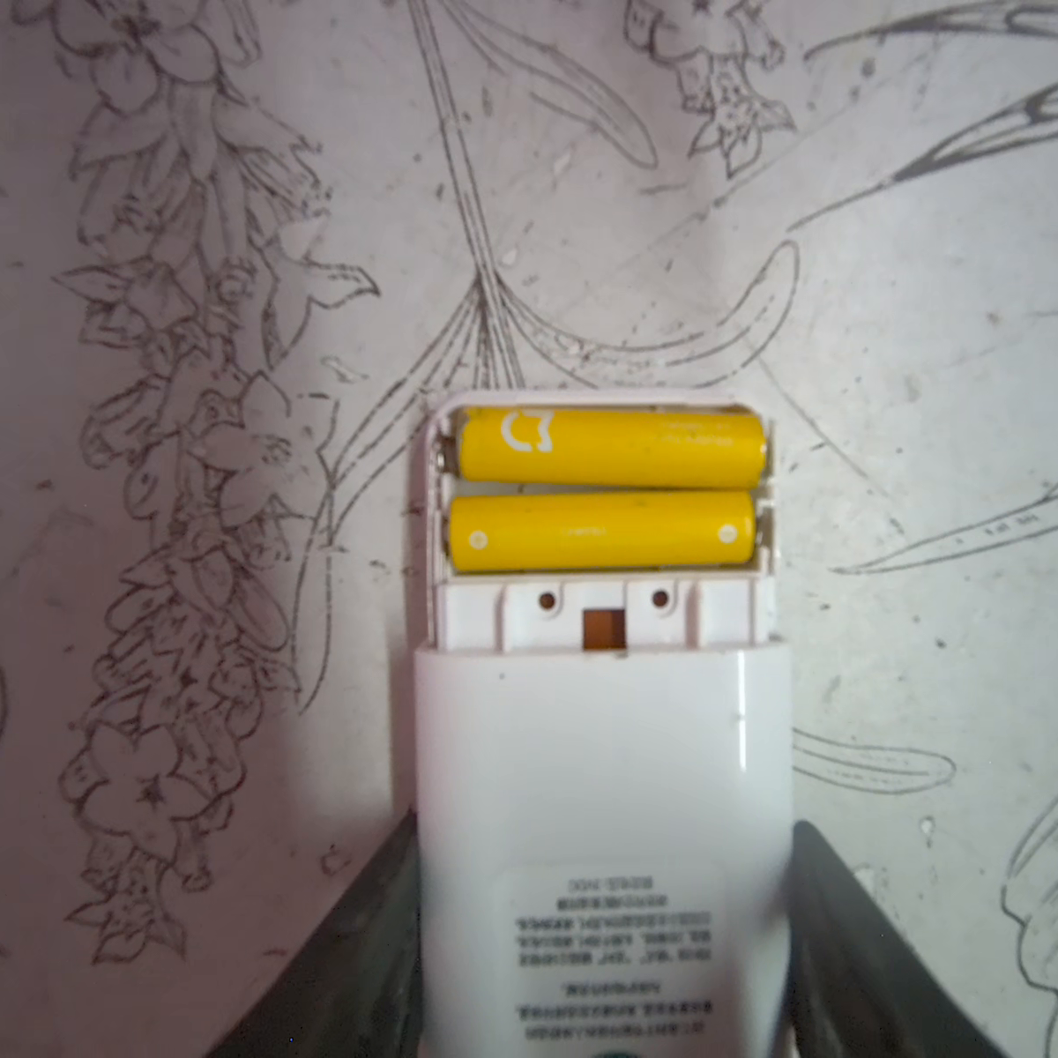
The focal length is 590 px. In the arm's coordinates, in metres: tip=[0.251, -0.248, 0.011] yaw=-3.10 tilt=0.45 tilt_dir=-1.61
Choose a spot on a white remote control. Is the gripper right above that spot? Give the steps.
White remote control: pixel (598, 751)
Spot straight below the gripper: (601, 861)
Gap right in the picture ~ -0.002 m
Gap up in the picture ~ 0.022 m
Picture right, in the arm's axes = (cos(yaw), sin(yaw)) = (cos(-3.10), sin(-3.10)) = (-0.999, -0.042)
Picture up, in the arm's axes = (-sin(yaw), cos(yaw)) = (0.042, -0.999)
Move = gap right * picture right + gap up * picture up = -0.002 * (-0.999, -0.042) + 0.022 * (0.042, -0.999) = (0.003, -0.022) m
Goal = tip + move = (0.251, -0.248) + (0.003, -0.022) = (0.254, -0.270) m
Distance to move = sqrt(0.003**2 + (-0.022)**2) = 0.022 m
Lined up (within 0.02 m)? 0.022 >= 0.02, so no
